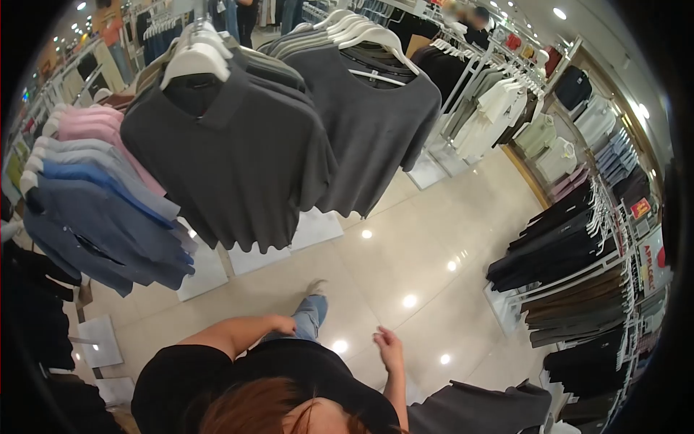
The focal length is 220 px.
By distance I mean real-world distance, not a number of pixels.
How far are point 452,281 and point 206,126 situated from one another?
72.32 inches

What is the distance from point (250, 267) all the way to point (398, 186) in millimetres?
1359

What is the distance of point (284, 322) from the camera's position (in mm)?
501

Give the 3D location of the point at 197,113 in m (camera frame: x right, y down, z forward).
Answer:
(-0.250, -0.176, 0.301)

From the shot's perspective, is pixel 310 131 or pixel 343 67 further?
pixel 343 67

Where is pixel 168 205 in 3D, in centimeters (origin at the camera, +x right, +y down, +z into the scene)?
(-46.0, -2.2, 46.3)

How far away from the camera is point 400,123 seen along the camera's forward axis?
627mm

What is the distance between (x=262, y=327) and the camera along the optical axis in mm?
399

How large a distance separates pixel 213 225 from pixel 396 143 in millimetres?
671

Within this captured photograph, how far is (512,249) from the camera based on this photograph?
166.2 cm

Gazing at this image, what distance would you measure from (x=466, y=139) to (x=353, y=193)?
997mm

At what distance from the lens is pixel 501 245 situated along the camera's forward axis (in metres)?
1.81

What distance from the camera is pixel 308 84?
1.601 ft

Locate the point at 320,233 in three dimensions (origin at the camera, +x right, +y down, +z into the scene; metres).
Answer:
(-0.135, 0.136, 1.511)

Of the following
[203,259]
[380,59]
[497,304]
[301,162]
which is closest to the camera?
[301,162]

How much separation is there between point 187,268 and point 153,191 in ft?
1.51

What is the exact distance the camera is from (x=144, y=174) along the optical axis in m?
0.38

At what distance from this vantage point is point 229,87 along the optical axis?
10.13 inches

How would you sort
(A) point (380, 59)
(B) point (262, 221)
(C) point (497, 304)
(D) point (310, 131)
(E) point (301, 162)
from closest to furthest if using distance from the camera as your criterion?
(D) point (310, 131) → (E) point (301, 162) → (A) point (380, 59) → (B) point (262, 221) → (C) point (497, 304)

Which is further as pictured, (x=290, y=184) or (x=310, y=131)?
(x=290, y=184)

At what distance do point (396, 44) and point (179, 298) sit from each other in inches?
66.83

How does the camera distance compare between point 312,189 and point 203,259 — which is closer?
point 312,189

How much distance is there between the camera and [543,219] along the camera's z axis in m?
1.77
